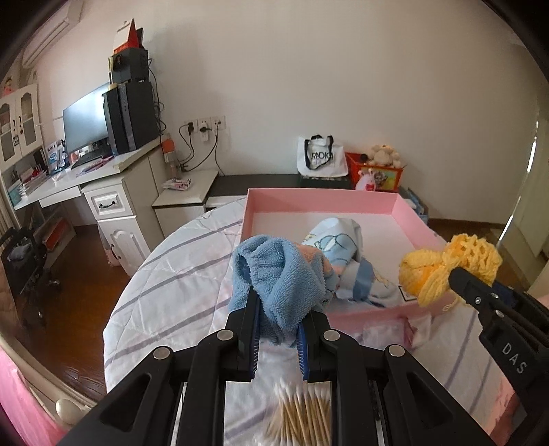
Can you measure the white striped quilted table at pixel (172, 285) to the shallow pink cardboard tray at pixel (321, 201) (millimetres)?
314mm
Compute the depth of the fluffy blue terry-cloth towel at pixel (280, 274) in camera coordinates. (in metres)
0.106m
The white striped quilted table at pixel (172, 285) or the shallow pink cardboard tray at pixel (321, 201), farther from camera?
The shallow pink cardboard tray
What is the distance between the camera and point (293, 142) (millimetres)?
1268mm
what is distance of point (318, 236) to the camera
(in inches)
10.3in
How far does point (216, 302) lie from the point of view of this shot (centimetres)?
26.6cm
